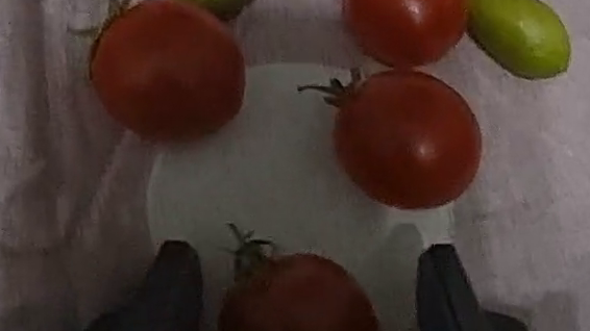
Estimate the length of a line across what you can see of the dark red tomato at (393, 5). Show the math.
Real span ≈ 2.9 cm
Edges: (343, 0), (466, 14)
Apparent span = √((466 - 343)² + (14 - 0)²) = 124 px
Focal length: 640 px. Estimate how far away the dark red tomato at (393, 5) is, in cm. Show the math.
Distance = focal length × real span / apparent span = 640 × 2.9 / 124 = 15.0 cm
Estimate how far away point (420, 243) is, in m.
0.14
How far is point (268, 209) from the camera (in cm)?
13.5
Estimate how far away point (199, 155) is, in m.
0.14
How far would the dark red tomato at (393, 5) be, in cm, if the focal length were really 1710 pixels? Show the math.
Distance = focal length × real span / apparent span = 1710 × 2.9 / 124 = 40.0 cm
